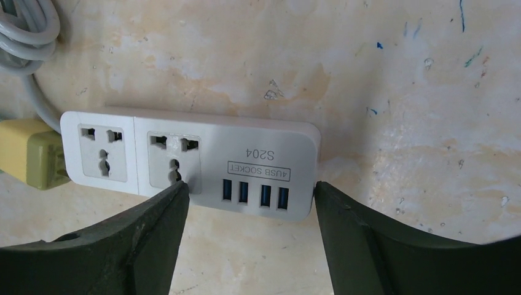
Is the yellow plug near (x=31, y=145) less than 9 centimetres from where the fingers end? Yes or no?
No
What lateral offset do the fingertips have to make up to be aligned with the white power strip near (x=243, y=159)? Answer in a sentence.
That's 0.5 centimetres left.
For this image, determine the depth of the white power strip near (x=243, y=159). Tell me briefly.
Maybe 13.8 centimetres.
